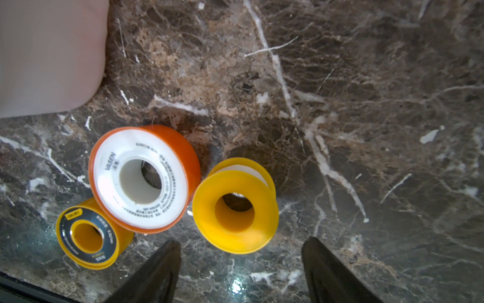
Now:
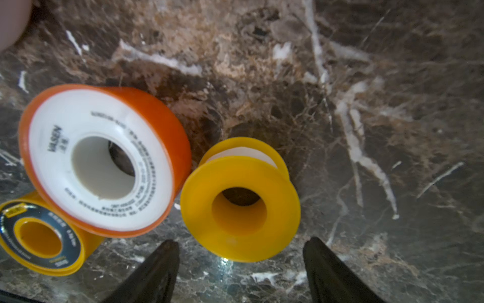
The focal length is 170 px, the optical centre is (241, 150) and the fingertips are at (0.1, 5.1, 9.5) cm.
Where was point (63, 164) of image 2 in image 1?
[114, 179]
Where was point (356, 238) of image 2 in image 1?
[335, 240]
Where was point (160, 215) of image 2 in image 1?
[177, 216]
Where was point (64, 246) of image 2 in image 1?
[104, 243]
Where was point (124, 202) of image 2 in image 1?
[152, 206]
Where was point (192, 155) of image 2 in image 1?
[201, 172]
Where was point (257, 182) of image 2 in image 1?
[247, 189]
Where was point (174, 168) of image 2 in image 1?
[188, 180]
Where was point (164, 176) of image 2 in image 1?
[181, 186]
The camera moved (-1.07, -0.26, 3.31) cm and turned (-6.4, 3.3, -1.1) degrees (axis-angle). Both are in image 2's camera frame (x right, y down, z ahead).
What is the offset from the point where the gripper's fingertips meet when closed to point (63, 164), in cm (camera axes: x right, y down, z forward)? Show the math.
Match in image 1: (114, 179)
Lens distortion: small
With the camera's turn undone = (114, 179) rotated by (6.4, -3.3, 1.1) degrees = (99, 158)
Shift in x = 99 − 63 = 36 px
Pixels from centre = 99 − 241 = -142 px
Depth = (focal length × move right − pixels from centre × move ahead) / shift = (170 × (-1.07) − (-142) × 3.31) / 36 = (-181.9 − (-470.02)) / 36 = 288.12 / 36 = 8.0 cm
Right of the camera = (x − centre x) × depth / focal length = (63 − 241) × 8.0 / 170 = -8.4 cm
Down from the camera = (y − centre y) × depth / focal length = (164 − 150) × 8.0 / 170 = 0.7 cm
Offset = (right, down, depth) − fingertips = (-8.4, 0.7, 8.0) − (0.1, 5.1, 9.5) = (-8.5, -4.4, -1.5) cm
If I closed now, would that point be between the fingertips? no
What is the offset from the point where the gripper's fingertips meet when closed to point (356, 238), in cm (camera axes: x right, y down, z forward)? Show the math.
Match in image 1: (335, 240)
Lens distortion: small
With the camera's turn undone = (335, 240) rotated by (6.4, -3.3, 1.1) degrees = (317, 216)
Shift in x = 317 − 356 = -39 px
Pixels from centre = 317 − 241 = 76 px
Depth = (focal length × move right − pixels from centre × move ahead) / shift = (170 × (-1.07) − 76 × 3.31) / (-39) = (-181.9 − 251.56) / (-39) = -433.46 / (-39) = 11.1 cm
Right of the camera ≈ 7.6 cm
Down from the camera ≈ 5.4 cm
Offset = (right, down, depth) − fingertips = (7.6, 5.4, 11.1) − (0.1, 5.1, 9.5) = (7.5, 0.3, 1.6) cm
If I closed now, would that point be between the fingertips? no
